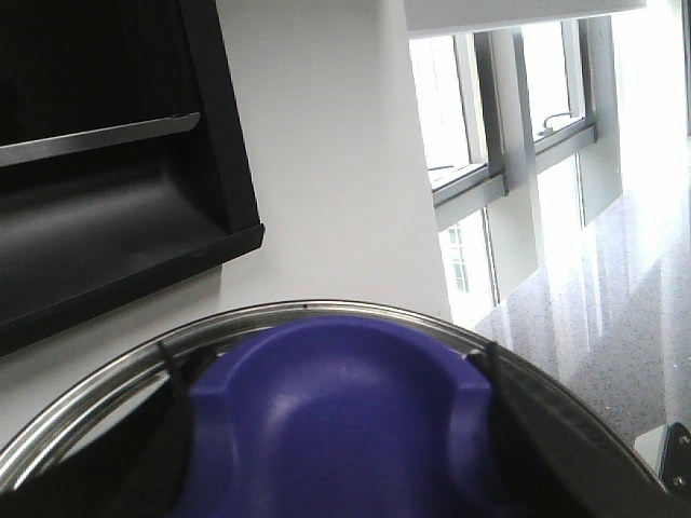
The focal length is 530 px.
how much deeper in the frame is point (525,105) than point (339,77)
About 100.2 cm.
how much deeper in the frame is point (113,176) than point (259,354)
About 32.4 cm.
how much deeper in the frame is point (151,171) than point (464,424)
About 35.7 cm.
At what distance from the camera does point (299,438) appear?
About 10.0 cm.
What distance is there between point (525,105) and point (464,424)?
About 169.7 cm.
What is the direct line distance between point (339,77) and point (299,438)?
About 59.2 cm.
